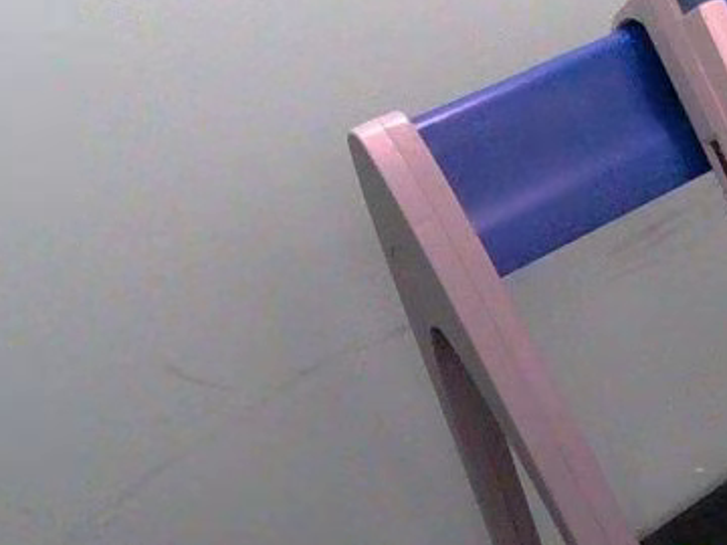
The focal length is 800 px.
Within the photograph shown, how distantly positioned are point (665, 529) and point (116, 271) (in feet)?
1.130

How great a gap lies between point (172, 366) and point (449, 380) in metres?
0.146

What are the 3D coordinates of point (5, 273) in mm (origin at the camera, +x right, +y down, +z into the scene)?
(-162, 1, 387)

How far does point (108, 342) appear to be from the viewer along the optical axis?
1.314 feet

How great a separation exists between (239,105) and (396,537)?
0.817 ft

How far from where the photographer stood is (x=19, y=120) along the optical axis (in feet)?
1.252

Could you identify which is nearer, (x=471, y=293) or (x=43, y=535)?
(x=471, y=293)

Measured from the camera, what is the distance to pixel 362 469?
1.439 ft

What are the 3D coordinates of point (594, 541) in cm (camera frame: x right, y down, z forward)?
(8.4, 9.8, 27.6)

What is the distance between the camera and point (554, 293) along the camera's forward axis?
44.7cm

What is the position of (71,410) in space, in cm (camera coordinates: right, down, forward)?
(-13.9, 6.7, 40.1)

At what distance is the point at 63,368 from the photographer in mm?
398

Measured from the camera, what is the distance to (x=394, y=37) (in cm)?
41.7

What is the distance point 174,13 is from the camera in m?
0.391

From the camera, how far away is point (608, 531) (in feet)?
0.909

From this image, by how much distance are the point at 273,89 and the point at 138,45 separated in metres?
0.064

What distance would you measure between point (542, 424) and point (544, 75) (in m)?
0.128

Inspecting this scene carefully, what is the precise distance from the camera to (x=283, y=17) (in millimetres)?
403

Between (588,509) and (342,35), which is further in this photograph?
(342,35)

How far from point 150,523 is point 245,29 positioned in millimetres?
252

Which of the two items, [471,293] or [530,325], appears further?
[530,325]
